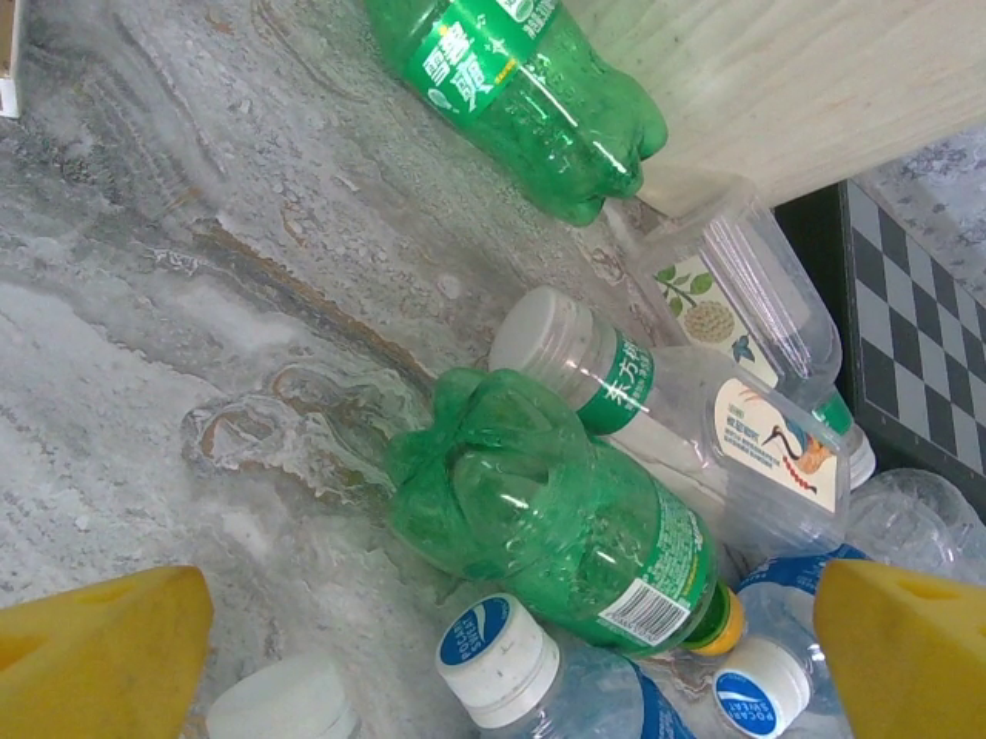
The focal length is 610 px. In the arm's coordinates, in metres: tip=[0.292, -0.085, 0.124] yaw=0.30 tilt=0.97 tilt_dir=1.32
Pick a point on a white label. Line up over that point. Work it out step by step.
White label: at (646, 611)
Spot straight below the gripper: (286, 588)
Gap right in the picture ≈ 0.093 m
Gap up in the picture ≈ -0.007 m
Picture right, in the arm's axes = (cos(yaw), sin(yaw)) = (cos(0.30), sin(0.30)) = (0.955, 0.296)
Picture up, in the arm's axes = (-sin(yaw), cos(yaw)) = (-0.296, 0.955)
Move = gap right · picture right + gap up · picture up = 0.093 · (0.955, 0.296) + (-0.007) · (-0.296, 0.955) = (0.091, 0.021) m
New position = tip + move = (0.292, -0.085) + (0.091, 0.021) = (0.383, -0.064) m
Length of the move = √(0.091² + 0.021²) = 0.093 m
Lined up before moving (within 0.02 m)? 0.093 ≥ 0.02, so no
